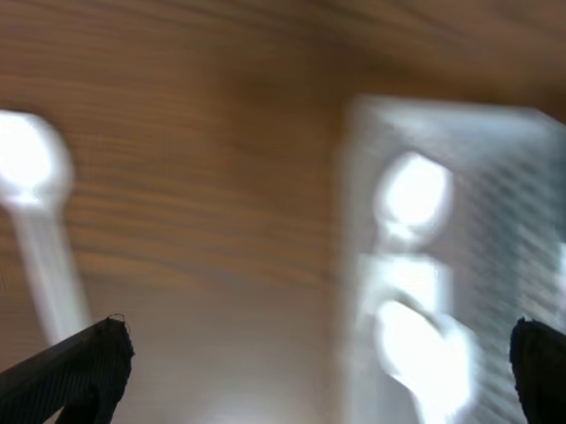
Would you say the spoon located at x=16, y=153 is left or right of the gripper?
The spoon located at x=16, y=153 lies to the gripper's left.
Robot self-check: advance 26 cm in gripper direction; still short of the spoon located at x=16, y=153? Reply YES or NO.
NO
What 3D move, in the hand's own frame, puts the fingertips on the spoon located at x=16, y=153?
Move the gripper 20.3 cm to the left, 2.1 cm down and 18.8 cm forward.
